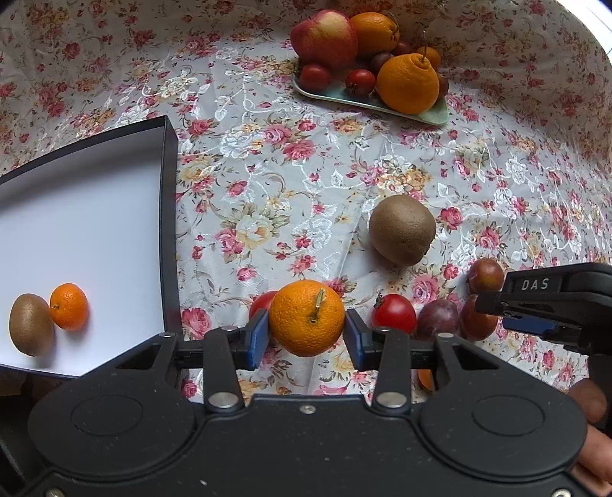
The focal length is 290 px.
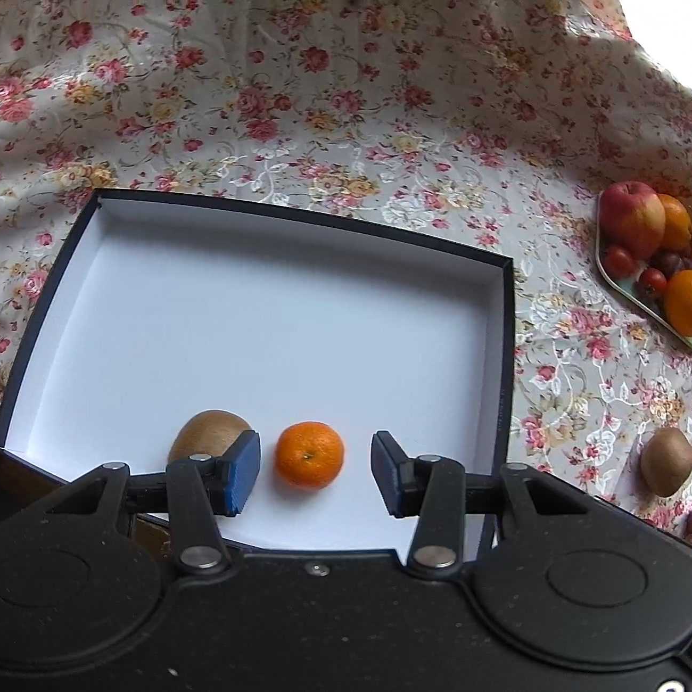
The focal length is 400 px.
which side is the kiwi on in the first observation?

right

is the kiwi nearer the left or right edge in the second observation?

left

